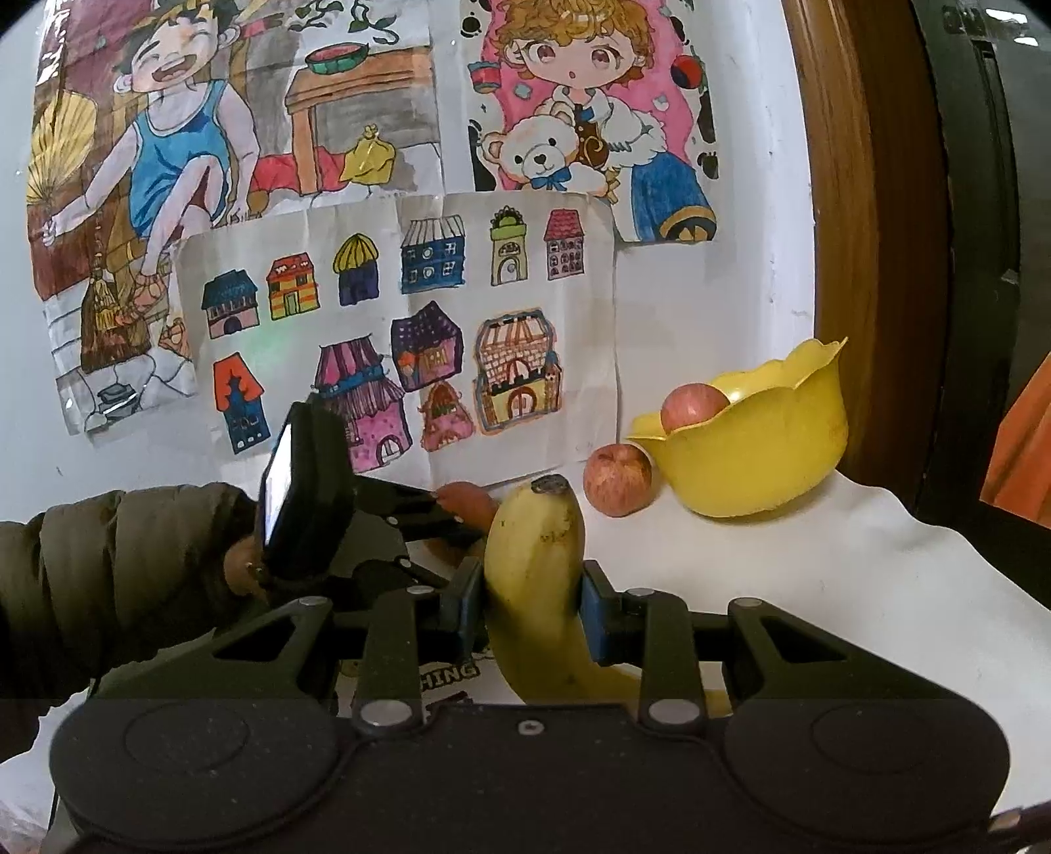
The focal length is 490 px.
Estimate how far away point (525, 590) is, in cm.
12.3
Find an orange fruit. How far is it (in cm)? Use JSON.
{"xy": [470, 502], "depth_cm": 38.8}
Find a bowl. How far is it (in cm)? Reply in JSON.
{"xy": [755, 452], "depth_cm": 32.5}
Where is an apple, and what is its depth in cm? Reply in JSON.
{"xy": [617, 477], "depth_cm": 41.6}
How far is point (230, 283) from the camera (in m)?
0.308
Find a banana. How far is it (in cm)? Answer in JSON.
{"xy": [536, 579], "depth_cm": 12.3}
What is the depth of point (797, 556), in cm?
35.2
